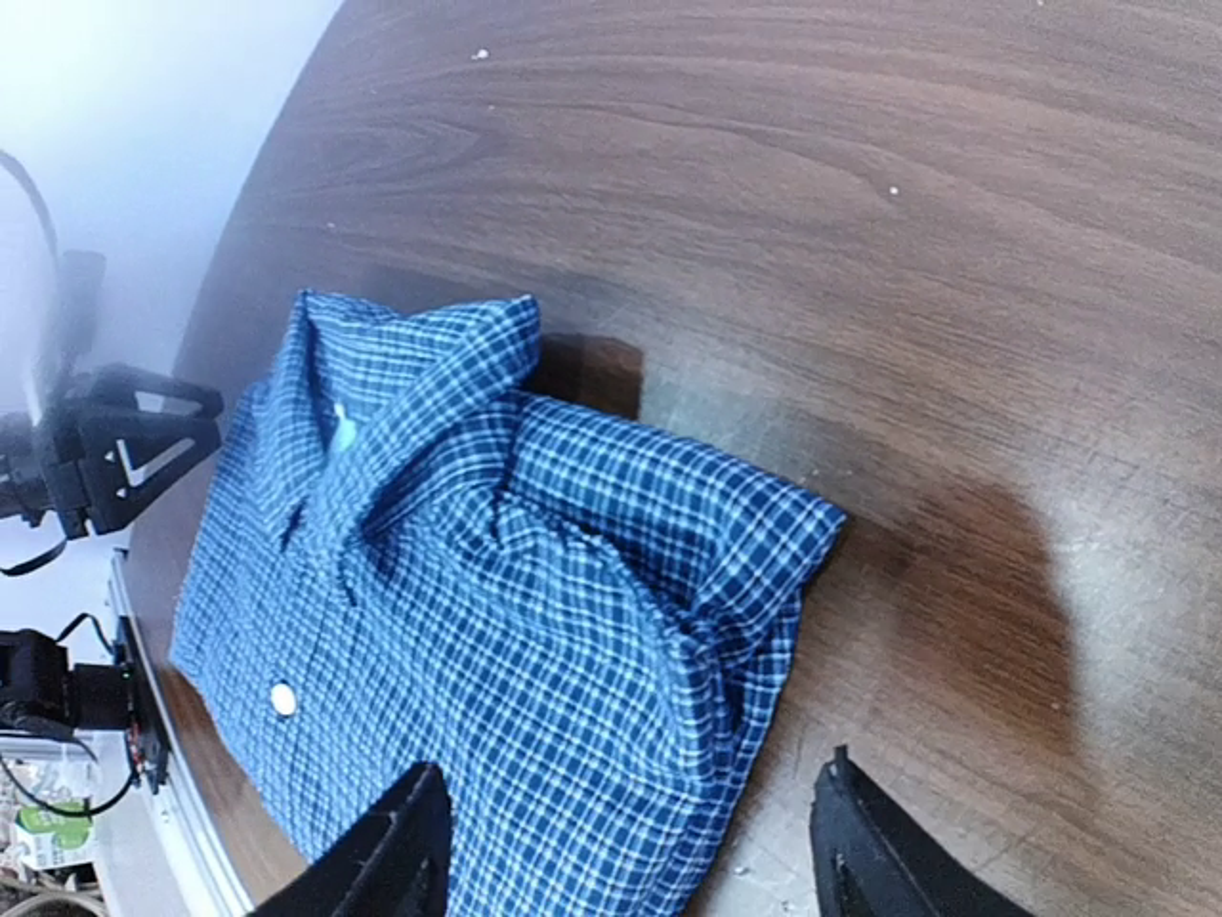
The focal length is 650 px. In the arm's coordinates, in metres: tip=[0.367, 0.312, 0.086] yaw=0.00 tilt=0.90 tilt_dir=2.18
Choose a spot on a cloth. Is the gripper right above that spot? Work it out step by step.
Cloth: at (531, 593)
Spot straight below the gripper: (799, 735)
Offset right in the image ≈ -0.052 m
Offset up in the image ≈ 0.038 m
Image right, in the arm's axes = (cos(yaw), sin(yaw)) = (cos(0.00), sin(0.00)) = (1.000, 0.000)
Image up, in the arm's axes = (-sin(yaw), cos(yaw)) = (0.000, 1.000)
Move = offset right × image right + offset up × image up = -0.052 × (1.000, 0.000) + 0.038 × (0.000, 1.000) = (-0.052, 0.038) m
Target = tip + move = (0.367, 0.312) + (-0.052, 0.038) = (0.315, 0.350) m
Distance to move = √((-0.052)² + 0.038²) = 0.064 m
Lined up (within 0.02 m)? 0.064 ≥ 0.02, so no
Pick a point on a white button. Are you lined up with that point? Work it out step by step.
White button: at (281, 696)
Spot straight below the gripper: (799, 735)
Offset right in the image ≈ -0.193 m
Offset up in the image ≈ -0.002 m
Image right, in the arm's axes = (cos(yaw), sin(yaw)) = (cos(0.00), sin(0.00)) = (1.000, 0.000)
Image up, in the arm's axes = (-sin(yaw), cos(yaw)) = (0.000, 1.000)
Move = offset right × image right + offset up × image up = -0.193 × (1.000, 0.000) + (-0.002) × (0.000, 1.000) = (-0.193, -0.002) m
Target = tip + move = (0.367, 0.312) + (-0.193, -0.002) = (0.174, 0.310) m
Distance to move = √((-0.193)² + (-0.002)²) = 0.193 m
Lined up (within 0.02 m)? 0.193 ≥ 0.02, so no
